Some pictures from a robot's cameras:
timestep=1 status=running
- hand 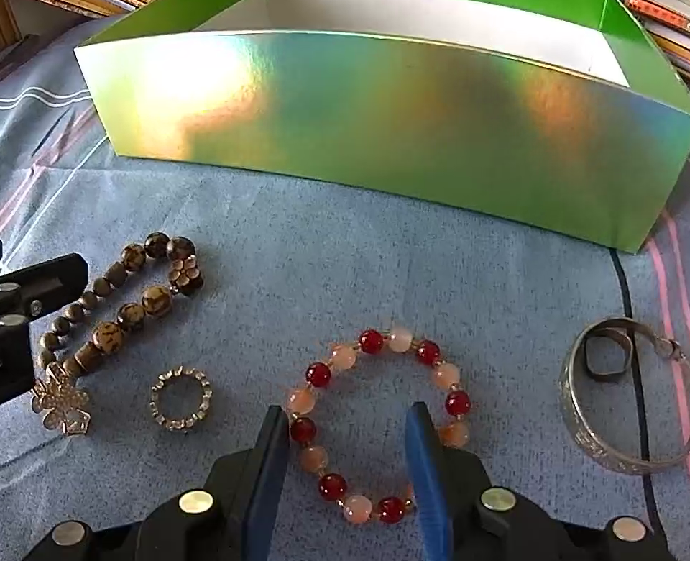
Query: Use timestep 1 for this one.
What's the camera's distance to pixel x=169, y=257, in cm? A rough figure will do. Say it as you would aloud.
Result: Seventeen centimetres
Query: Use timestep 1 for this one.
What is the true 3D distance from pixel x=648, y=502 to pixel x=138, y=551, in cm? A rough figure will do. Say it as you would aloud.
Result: Fourteen centimetres
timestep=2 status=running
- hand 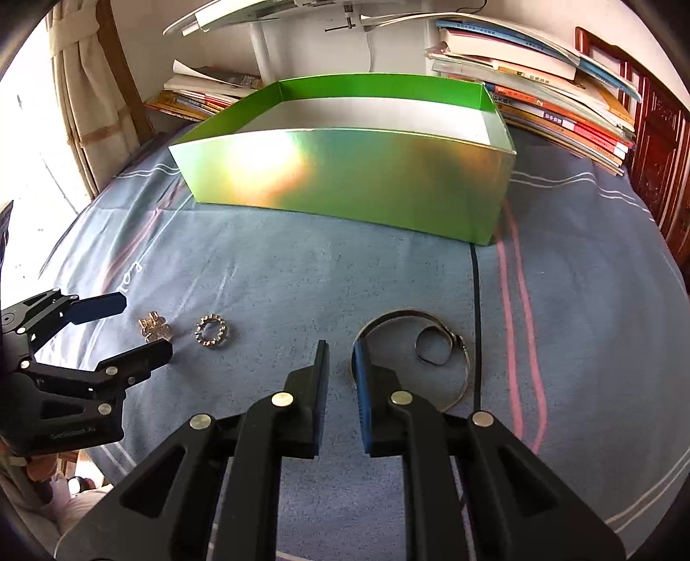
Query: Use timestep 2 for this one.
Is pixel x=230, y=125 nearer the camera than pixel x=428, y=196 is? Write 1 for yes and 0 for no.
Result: 0
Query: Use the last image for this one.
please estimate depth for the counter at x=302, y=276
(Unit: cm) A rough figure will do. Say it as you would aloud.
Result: Seventeen centimetres
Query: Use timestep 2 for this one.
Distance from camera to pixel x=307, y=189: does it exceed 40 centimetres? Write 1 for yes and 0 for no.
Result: 0
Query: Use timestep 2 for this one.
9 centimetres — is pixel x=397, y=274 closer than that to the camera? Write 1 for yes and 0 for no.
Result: 0
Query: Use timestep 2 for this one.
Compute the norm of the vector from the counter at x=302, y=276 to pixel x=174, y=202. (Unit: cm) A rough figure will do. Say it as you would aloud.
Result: Twenty-two centimetres
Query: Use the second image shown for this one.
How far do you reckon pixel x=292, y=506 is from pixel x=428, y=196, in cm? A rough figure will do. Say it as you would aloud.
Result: Eighteen centimetres
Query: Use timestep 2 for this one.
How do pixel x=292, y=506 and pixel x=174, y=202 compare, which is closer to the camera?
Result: Pixel x=292, y=506
